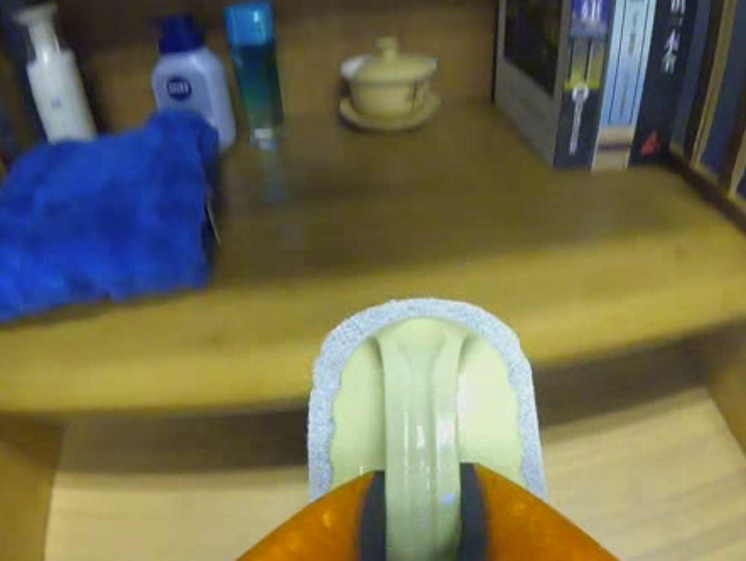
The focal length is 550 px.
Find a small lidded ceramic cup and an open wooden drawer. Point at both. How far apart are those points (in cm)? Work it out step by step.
Small lidded ceramic cup: at (390, 81), depth ≈ 42.4 cm
Open wooden drawer: at (142, 524), depth ≈ 26.5 cm
Difference in the image plane ≈ 38.6 cm
Depth difference = 42.4 − 26.5 = 15.9 cm
Distance = √(difference in the image plane² + depth difference²) = √(38.6² + 15.9²) = 41.7 cm
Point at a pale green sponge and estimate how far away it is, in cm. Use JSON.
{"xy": [426, 414], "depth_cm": 13.8}
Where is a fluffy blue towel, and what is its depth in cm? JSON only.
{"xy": [91, 217], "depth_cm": 26.7}
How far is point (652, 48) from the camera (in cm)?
34.8
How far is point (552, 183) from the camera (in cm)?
39.9
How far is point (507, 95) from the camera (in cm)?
48.2
